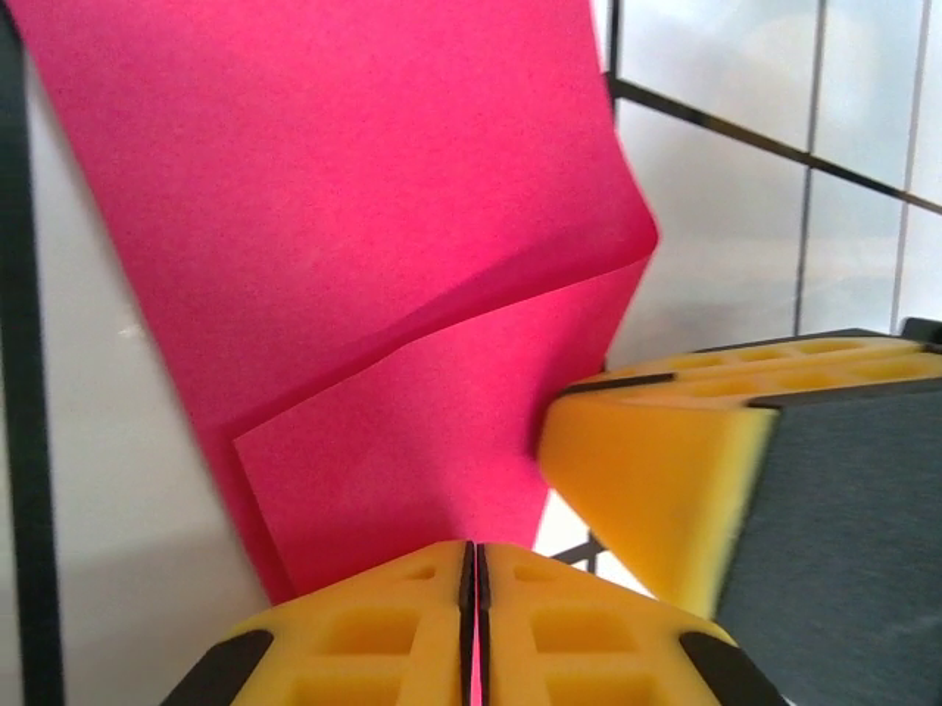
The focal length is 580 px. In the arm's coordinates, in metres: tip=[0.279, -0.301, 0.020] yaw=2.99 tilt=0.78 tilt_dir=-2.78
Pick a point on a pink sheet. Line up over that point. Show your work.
Pink sheet: pixel (380, 227)
Going straight down, the gripper lands at: (442, 549)
Offset right in the image: about -0.010 m
Offset up in the image: about 0.054 m
Image right, in the arm's axes = (cos(yaw), sin(yaw)) = (cos(2.99), sin(2.99)) = (-0.989, 0.151)
Image up, in the arm's axes = (-sin(yaw), cos(yaw)) = (-0.151, -0.989)
Move = offset right * image right + offset up * image up = -0.010 * (-0.989, 0.151) + 0.054 * (-0.151, -0.989) = (0.002, -0.055) m
Target = tip + move = (0.279, -0.301) + (0.002, -0.055) = (0.281, -0.356) m
Length of the move = sqrt(0.002^2 + (-0.055)^2) = 0.055 m
Lined up before the move (within 0.02 m)? 0.055 >= 0.02, so no
